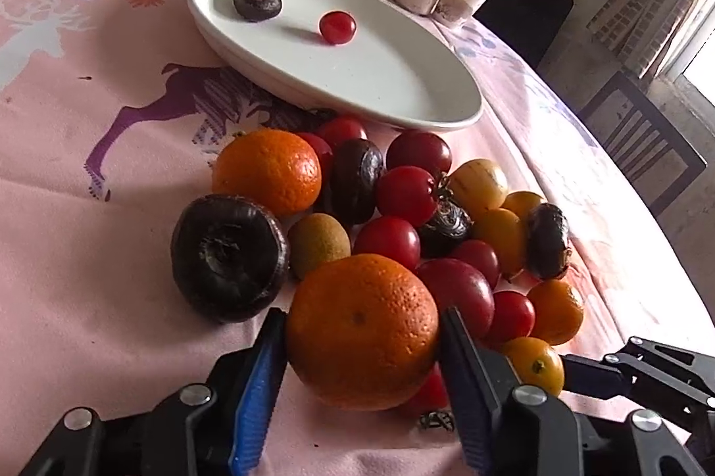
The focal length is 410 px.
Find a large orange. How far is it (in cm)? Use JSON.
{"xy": [363, 331], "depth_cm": 10.2}
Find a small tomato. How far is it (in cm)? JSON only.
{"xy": [337, 27], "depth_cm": 31.2}
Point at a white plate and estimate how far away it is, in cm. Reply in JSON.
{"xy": [426, 96], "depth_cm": 34.0}
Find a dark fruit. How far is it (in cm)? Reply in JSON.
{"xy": [256, 2], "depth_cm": 27.9}
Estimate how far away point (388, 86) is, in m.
0.323
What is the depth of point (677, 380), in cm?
13.8
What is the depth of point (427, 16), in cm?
58.6
